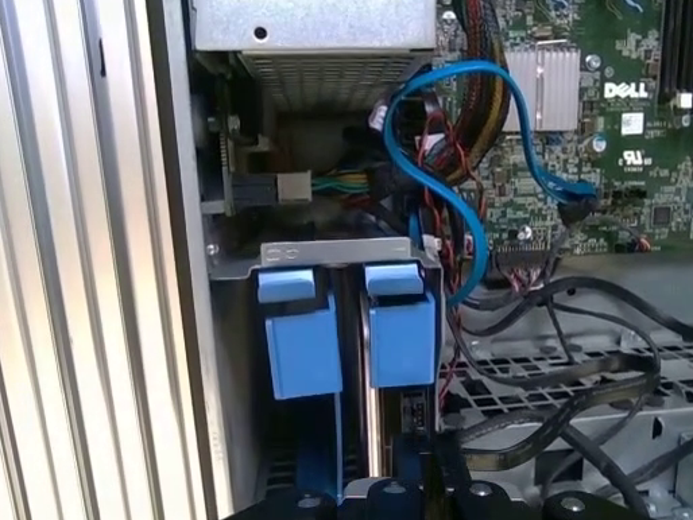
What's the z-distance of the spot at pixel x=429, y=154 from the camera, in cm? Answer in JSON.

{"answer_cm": 24.6}

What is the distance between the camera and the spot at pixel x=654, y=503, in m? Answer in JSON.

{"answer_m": 0.239}

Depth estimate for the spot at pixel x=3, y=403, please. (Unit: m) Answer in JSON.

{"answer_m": 0.302}

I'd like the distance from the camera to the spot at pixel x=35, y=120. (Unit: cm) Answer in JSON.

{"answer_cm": 28.4}

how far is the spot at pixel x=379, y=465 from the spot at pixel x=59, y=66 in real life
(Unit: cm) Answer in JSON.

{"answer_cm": 25.1}

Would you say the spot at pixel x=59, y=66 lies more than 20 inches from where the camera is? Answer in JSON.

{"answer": false}

